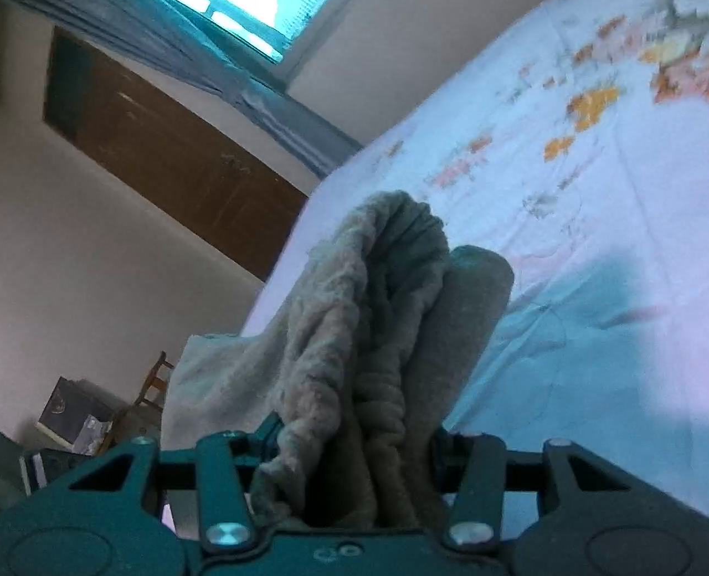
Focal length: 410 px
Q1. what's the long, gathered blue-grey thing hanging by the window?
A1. it's a curtain.

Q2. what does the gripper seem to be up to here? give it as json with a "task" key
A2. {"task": "handling a grey piece of fabric on or beside a bed"}

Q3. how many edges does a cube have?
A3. 12 edges

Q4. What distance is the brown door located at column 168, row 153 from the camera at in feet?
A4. 6.7 ft.

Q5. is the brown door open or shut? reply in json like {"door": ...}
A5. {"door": "shut"}

